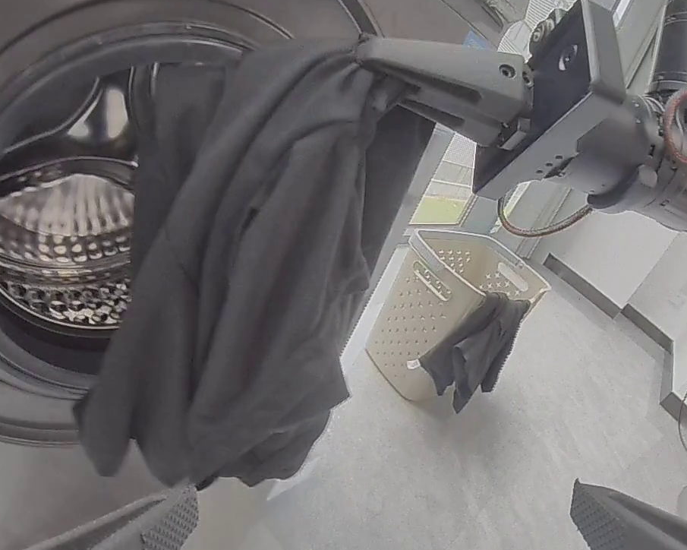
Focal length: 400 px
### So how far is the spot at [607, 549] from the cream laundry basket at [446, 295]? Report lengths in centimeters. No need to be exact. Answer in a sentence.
A string stretched from the spot at [607, 549] to the cream laundry basket at [446, 295] would measure 74 cm.

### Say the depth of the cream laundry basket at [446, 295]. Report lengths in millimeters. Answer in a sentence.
The cream laundry basket at [446, 295] is at a depth of 794 mm.

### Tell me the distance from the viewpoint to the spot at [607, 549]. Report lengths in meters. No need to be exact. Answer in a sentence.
The estimated depth of the spot at [607, 549] from the camera is 0.07 m.

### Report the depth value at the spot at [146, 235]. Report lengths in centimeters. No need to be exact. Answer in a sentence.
The z-distance from the camera to the spot at [146, 235] is 18 cm.

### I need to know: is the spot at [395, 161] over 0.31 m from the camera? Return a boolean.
false

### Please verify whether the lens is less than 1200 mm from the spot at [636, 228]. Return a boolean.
false

